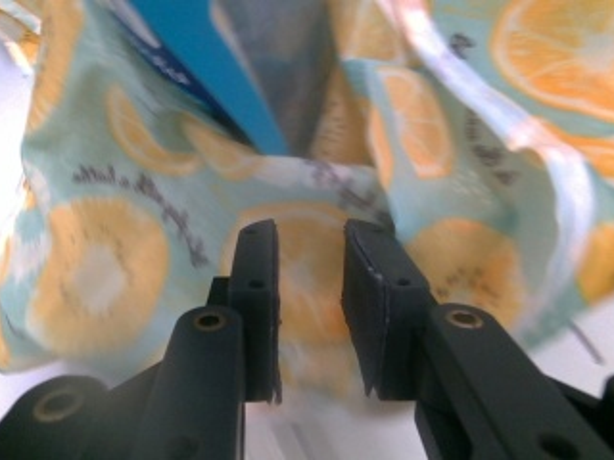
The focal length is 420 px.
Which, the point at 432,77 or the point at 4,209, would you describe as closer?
the point at 432,77

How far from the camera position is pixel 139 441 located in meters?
0.05

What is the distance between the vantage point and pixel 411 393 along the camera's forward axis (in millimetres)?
83

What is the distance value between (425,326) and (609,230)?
44 mm

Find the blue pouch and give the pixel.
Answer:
(194, 58)

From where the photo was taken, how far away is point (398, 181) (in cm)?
10.7

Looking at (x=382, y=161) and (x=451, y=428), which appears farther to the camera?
(x=382, y=161)

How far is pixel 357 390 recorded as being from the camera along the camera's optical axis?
178mm

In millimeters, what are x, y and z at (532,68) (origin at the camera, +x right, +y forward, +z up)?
(68, 132, 49)

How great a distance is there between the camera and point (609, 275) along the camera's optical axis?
8.7 cm

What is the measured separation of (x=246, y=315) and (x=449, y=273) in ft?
0.18

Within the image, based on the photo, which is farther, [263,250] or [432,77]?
[432,77]

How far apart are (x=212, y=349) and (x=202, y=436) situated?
16 mm

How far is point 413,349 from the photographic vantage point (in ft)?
0.26

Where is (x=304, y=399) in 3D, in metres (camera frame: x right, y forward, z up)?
(-0.002, 0.179, -0.073)

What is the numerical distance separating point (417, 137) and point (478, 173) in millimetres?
18

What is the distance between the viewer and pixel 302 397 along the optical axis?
0.18m

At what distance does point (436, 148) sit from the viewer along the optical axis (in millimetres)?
109
